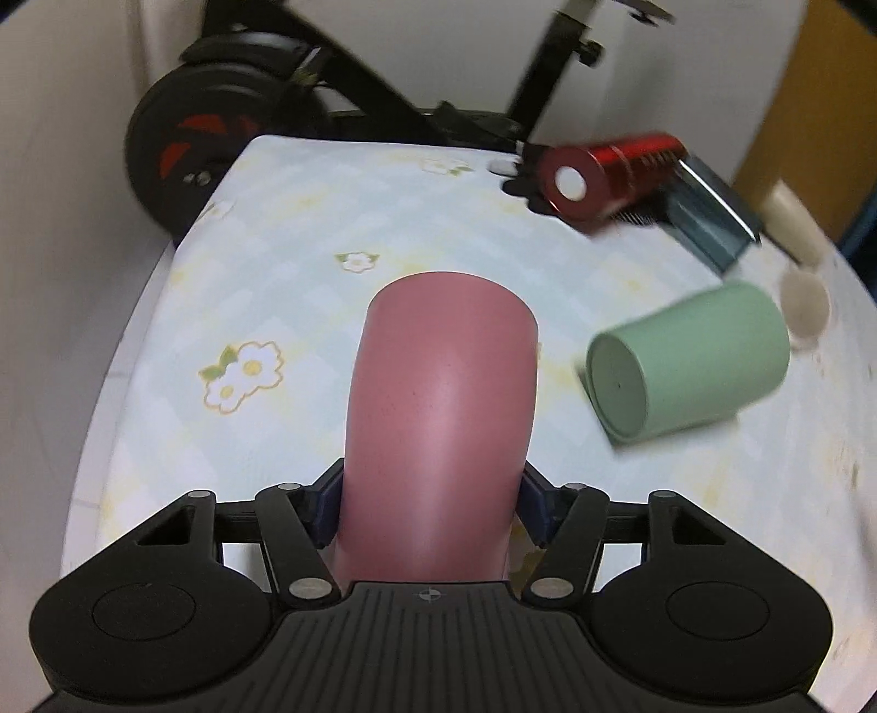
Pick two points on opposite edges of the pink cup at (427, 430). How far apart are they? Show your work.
Actual span ≈ 5.6 cm
Edge pixels: (347, 423), (528, 440)
Apparent span = √((528 - 347)² + (440 - 423)²) = 182 px
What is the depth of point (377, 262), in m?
0.230
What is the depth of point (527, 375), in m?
0.130
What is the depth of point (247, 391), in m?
0.175
